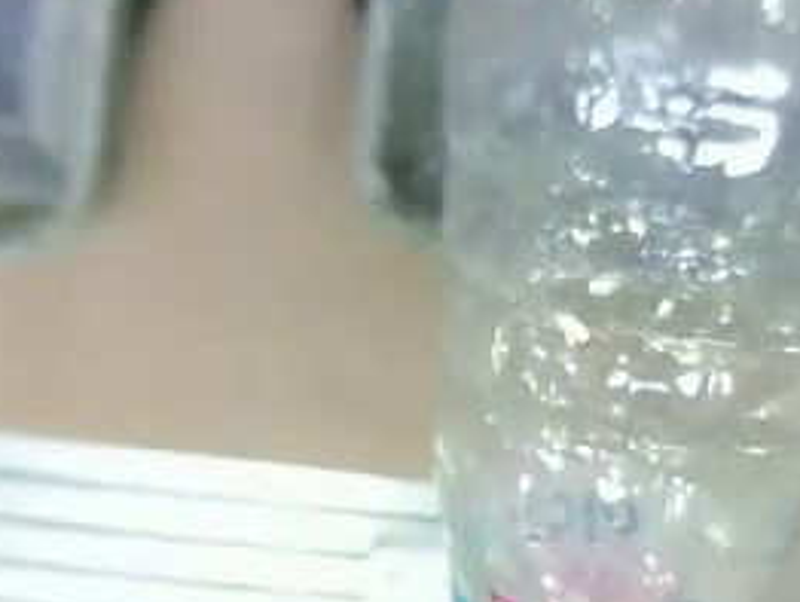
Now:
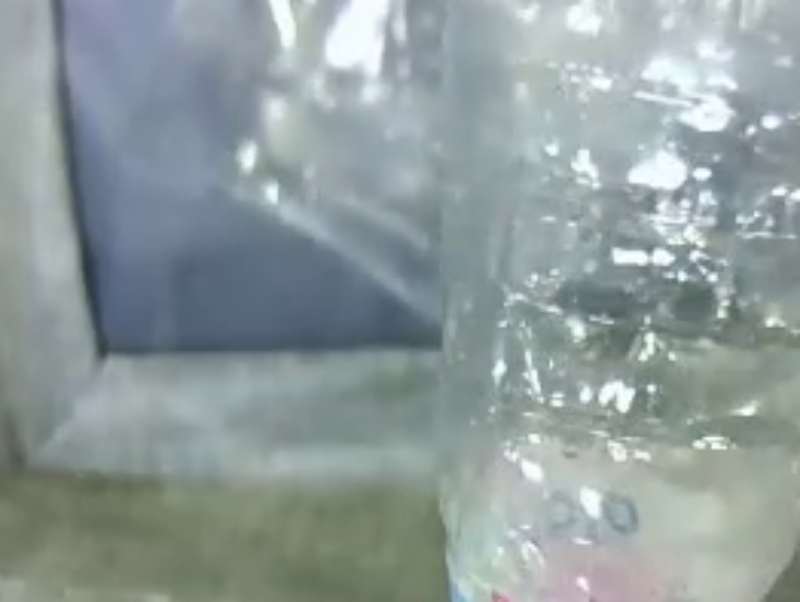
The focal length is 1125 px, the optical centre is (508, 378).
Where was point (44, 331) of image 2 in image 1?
[420, 88]
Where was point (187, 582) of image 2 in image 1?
hidden
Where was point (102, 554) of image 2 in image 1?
hidden
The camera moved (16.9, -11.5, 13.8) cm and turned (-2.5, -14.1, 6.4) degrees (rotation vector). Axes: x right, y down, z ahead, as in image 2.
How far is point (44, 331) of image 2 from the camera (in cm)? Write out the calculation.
Match in image 1: (420, 88)
Lens distortion: too large to triangulate
Estimated depth ≈ 26.3 cm
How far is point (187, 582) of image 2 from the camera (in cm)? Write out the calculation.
Match in image 1: hidden, so can't triangulate
Estimated depth ≈ 23.2 cm
